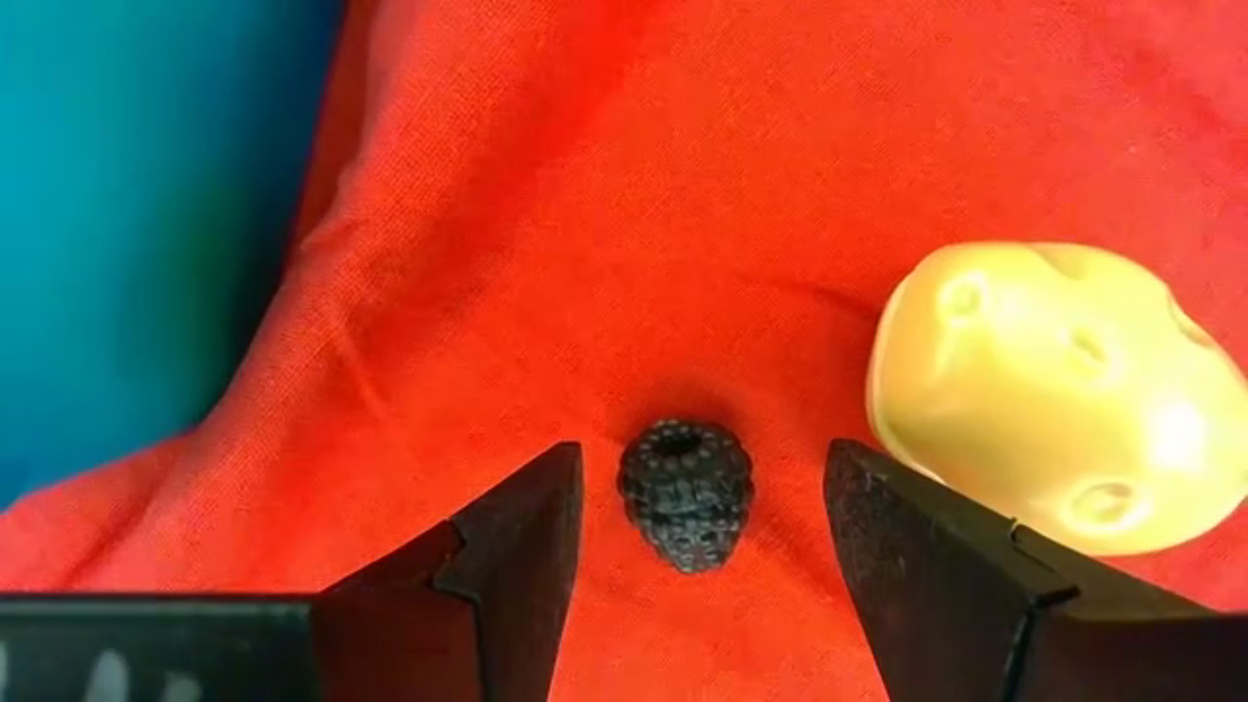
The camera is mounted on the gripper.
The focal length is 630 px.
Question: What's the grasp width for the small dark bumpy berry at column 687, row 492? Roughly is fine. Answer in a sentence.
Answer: The physical width of the small dark bumpy berry at column 687, row 492 comes out to 0.02 metres.

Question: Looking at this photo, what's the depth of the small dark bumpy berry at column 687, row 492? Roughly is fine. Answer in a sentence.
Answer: The camera sees the small dark bumpy berry at column 687, row 492 at a depth of 0.11 metres.

